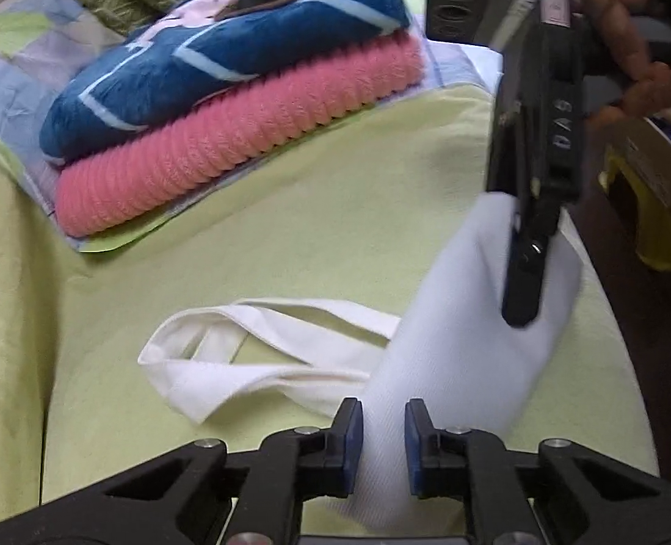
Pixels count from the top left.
1. How much distance lies between the bedcover seen at (262, 248) and the white shopping bag seen at (477, 334), point to point? I need it in mm. Tell me briefly.
roughly 277 mm
2. At what distance from the camera does the spot at pixel (328, 9) appear? I need it in mm. Tell me briefly.
Roughly 387 mm.
3. Can you see whether the bedcover seen at (262, 248) or the white shopping bag seen at (477, 334) is farther from the camera? Answer in a sentence.
The bedcover is the more distant one.
4. Of the two, the spot at pixel (122, 419) and the spot at pixel (591, 240), which one is farther back? Answer in a sentence.
The spot at pixel (591, 240) is the more distant one.
5. What's the camera depth reading for the spot at pixel (635, 71)? I need it in mm. Tell me briefly.
Roughly 186 mm from the viewpoint.
6. which is deeper the spot at pixel (588, 342) or the spot at pixel (151, 213)
Answer in a sentence.
I'd go with the spot at pixel (151, 213).
